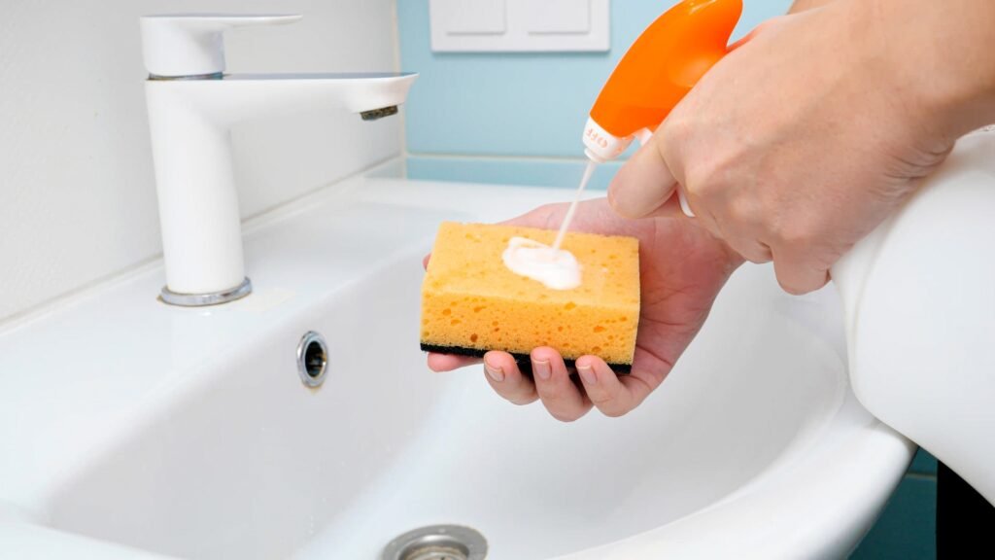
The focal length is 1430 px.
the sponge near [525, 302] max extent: 4 inches
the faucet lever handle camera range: 27 inches
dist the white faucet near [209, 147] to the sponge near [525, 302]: 8 inches
